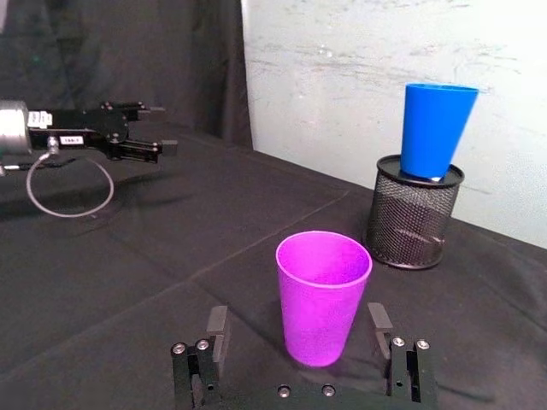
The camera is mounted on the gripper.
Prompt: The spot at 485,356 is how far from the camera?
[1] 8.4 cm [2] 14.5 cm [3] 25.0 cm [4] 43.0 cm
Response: 3

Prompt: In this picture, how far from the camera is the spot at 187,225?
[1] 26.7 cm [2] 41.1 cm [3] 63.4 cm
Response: 2

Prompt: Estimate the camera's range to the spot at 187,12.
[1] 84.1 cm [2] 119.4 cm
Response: 1

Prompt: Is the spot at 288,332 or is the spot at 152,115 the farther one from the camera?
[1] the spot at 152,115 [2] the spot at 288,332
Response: 1

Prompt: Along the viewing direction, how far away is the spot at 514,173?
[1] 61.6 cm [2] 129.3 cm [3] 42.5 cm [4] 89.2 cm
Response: 1

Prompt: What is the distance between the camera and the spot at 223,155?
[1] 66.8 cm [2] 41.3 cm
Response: 1

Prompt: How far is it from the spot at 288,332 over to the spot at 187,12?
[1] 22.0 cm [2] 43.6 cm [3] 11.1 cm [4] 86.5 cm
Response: 4

